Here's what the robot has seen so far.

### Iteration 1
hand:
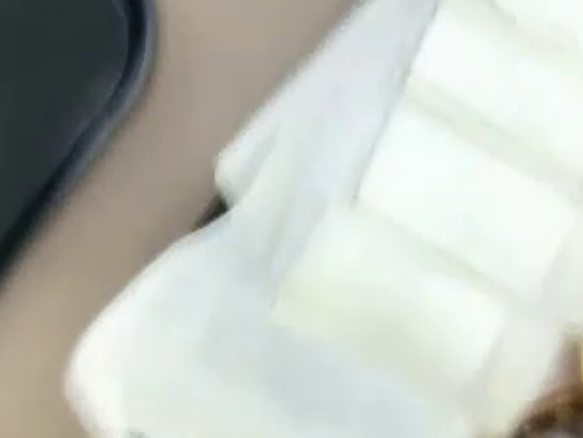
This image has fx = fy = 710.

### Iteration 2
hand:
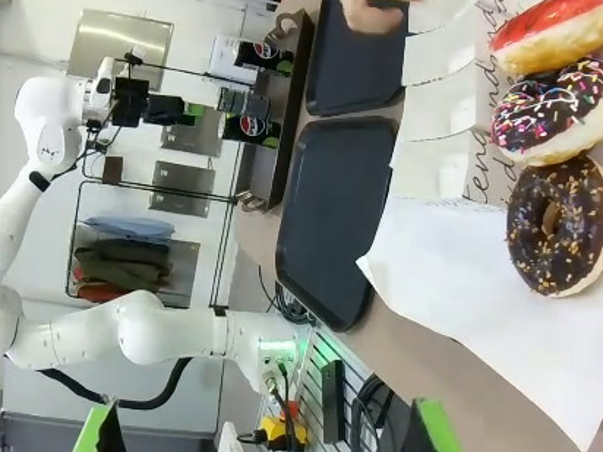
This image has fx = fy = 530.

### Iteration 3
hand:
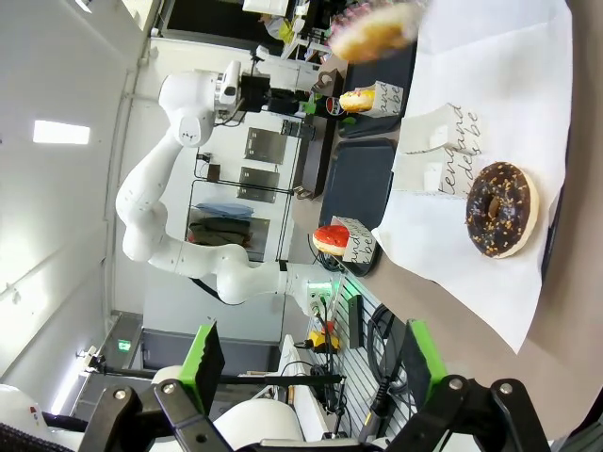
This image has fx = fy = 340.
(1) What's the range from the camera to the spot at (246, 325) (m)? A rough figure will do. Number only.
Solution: 4.13
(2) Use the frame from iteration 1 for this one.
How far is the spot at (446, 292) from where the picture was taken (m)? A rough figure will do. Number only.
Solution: 0.28
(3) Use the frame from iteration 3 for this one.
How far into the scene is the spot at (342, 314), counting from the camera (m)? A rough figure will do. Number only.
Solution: 1.06
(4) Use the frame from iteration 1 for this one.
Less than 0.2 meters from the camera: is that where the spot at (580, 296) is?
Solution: No.
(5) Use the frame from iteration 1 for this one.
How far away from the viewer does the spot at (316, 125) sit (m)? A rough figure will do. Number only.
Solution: 0.28
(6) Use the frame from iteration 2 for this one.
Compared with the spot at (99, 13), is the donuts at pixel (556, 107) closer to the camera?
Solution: Yes.
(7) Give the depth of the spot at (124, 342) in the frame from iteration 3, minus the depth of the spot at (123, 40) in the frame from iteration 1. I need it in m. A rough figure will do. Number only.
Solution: 3.42
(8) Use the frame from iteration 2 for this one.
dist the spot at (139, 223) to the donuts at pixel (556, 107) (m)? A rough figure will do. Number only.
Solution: 3.82
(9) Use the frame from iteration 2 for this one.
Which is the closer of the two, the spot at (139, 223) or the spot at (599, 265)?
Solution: spot at (599, 265)
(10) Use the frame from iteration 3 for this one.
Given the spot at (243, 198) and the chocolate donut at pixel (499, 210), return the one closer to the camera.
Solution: chocolate donut at pixel (499, 210)
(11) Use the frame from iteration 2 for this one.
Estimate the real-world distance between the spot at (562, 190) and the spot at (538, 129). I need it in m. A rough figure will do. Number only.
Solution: 0.04
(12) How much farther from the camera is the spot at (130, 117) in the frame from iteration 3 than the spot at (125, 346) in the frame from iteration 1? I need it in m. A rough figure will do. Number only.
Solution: 3.34
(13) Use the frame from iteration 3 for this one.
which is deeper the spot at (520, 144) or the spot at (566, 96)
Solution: spot at (520, 144)
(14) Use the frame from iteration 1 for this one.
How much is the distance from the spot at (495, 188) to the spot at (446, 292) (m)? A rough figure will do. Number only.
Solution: 0.05
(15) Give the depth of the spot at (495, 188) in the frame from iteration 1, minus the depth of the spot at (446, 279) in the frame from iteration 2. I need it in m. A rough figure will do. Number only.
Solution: -0.17
